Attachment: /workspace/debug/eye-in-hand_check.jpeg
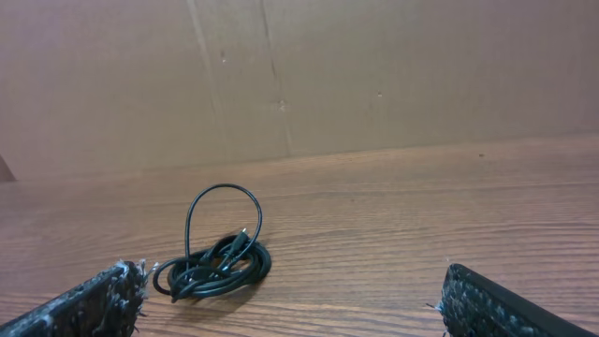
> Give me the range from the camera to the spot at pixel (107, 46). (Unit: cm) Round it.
about 63 cm
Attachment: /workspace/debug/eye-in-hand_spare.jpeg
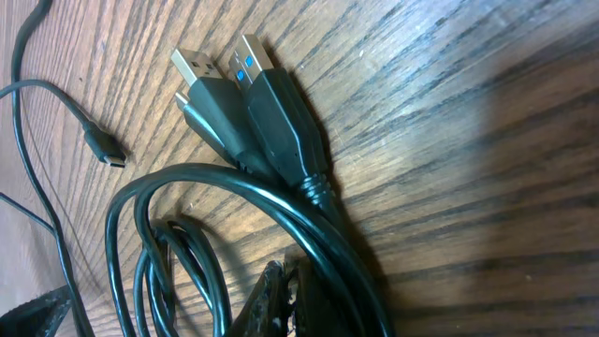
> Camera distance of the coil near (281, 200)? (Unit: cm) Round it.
about 8 cm
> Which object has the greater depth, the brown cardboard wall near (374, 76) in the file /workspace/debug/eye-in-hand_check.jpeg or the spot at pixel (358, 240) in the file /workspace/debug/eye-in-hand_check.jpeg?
the brown cardboard wall near (374, 76) in the file /workspace/debug/eye-in-hand_check.jpeg
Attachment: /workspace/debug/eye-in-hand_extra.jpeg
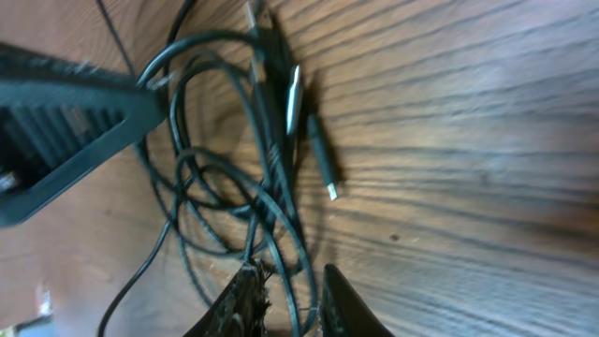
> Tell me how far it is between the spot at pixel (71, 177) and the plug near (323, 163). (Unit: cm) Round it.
about 11 cm
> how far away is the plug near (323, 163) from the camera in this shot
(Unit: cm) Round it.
about 14 cm
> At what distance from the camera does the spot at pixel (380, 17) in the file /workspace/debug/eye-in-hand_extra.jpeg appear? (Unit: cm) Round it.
about 12 cm
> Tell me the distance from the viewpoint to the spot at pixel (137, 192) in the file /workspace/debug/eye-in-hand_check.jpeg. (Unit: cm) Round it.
about 64 cm
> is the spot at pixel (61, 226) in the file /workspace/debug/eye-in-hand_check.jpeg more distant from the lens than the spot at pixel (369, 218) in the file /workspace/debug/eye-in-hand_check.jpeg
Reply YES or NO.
YES
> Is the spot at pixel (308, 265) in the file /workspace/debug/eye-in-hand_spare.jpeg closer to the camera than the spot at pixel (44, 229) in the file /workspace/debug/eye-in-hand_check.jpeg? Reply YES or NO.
YES
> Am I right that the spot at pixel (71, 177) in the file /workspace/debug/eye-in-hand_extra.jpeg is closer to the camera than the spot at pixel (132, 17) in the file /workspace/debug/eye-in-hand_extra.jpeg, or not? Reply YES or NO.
YES
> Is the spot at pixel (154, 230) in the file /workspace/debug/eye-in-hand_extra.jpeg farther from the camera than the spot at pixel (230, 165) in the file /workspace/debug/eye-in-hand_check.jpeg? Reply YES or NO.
NO
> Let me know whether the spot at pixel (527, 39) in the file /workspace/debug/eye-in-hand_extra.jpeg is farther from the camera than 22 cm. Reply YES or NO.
NO
